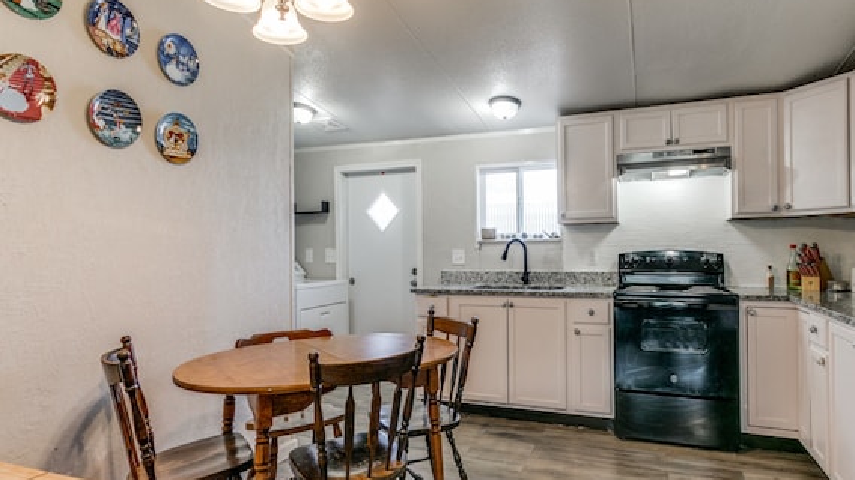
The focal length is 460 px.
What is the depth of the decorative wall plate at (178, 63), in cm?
203.5
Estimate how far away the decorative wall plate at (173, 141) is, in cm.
201.8
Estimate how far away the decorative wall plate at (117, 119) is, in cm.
176.8
